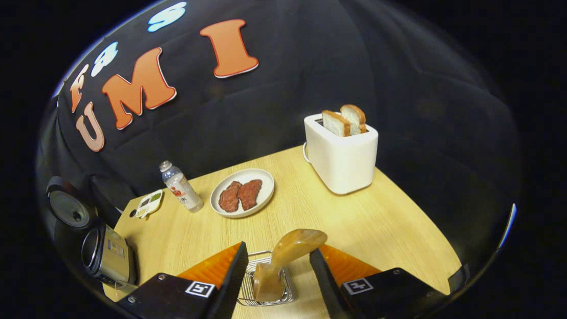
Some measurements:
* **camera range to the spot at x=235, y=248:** 11.7 cm.
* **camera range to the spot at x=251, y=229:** 34.5 cm.
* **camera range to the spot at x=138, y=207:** 48.7 cm.
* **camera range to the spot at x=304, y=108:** 60.8 cm.
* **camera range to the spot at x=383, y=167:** 73.3 cm.
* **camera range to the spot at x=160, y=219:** 42.6 cm.
